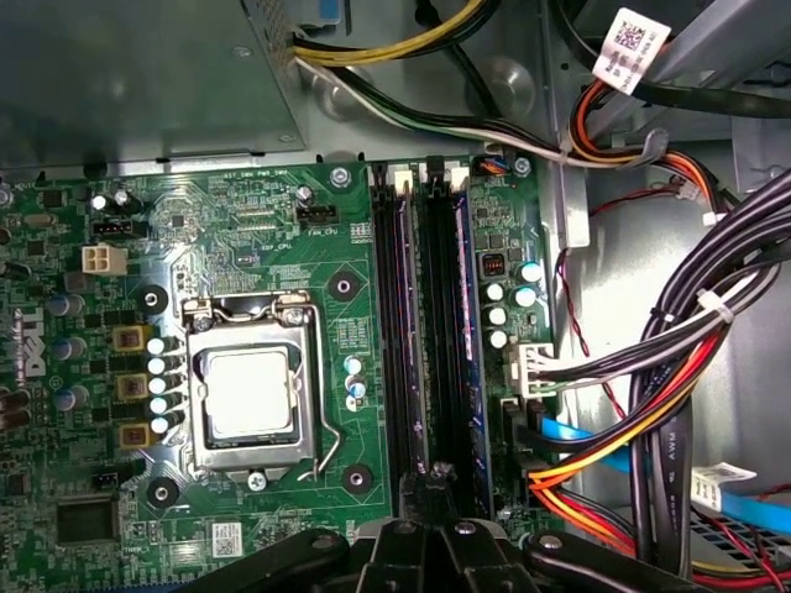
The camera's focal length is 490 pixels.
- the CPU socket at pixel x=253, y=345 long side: 7 cm
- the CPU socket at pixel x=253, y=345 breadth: 5 cm
